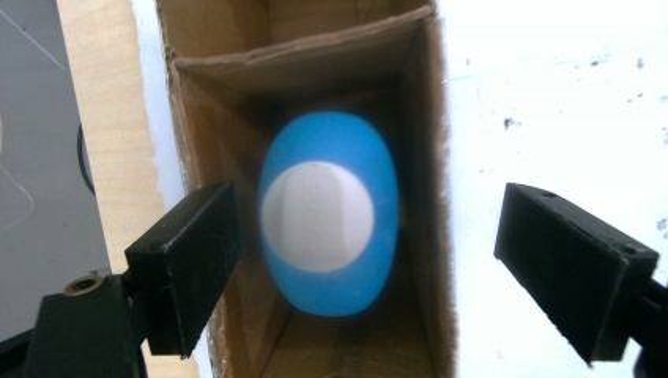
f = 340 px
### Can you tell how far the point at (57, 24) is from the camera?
Approximately 0.979m.

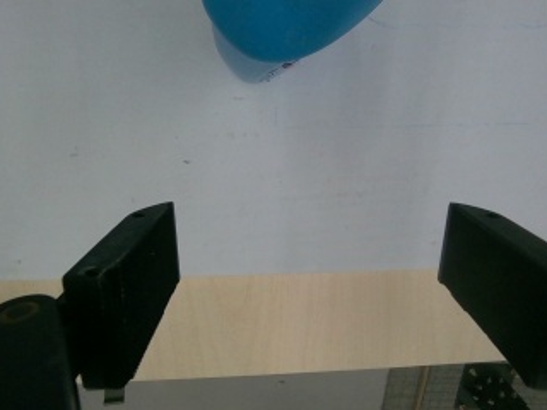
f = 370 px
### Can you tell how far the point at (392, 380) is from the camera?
Approximately 0.383m.

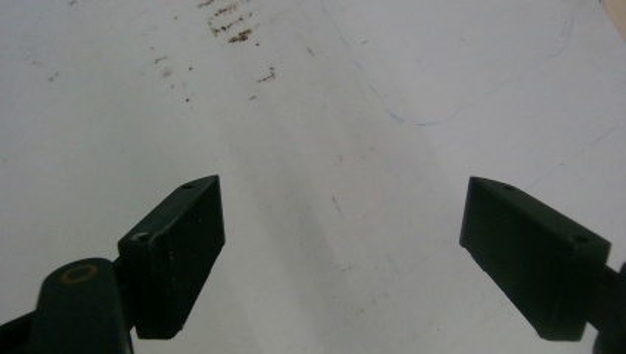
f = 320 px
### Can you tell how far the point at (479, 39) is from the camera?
Approximately 0.236m.

